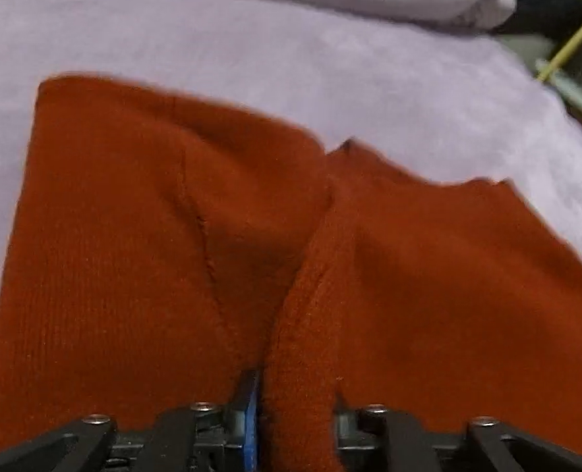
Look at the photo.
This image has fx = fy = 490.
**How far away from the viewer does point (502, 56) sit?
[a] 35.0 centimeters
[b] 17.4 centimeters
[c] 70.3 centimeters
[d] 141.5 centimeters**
c

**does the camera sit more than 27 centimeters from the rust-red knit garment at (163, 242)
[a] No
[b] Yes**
a

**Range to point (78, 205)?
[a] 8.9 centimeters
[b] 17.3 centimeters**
b

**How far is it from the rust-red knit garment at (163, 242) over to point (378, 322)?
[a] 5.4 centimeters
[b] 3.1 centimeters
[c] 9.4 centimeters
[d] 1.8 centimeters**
c

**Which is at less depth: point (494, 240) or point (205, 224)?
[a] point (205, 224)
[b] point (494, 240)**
a

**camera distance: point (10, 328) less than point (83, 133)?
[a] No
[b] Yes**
b

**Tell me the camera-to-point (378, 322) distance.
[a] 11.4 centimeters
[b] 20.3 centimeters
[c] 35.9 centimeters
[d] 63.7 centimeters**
b

